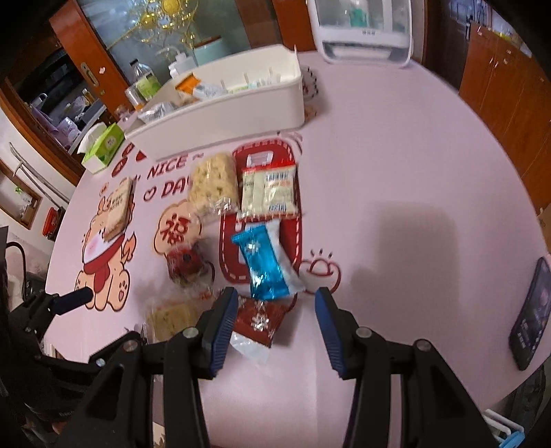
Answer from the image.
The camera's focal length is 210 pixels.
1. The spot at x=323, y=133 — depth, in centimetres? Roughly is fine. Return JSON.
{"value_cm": 28}
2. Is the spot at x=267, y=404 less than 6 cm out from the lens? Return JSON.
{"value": false}
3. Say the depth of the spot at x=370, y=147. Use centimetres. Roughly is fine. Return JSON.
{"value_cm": 25}
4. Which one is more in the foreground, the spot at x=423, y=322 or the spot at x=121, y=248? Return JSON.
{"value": "spot at x=423, y=322"}
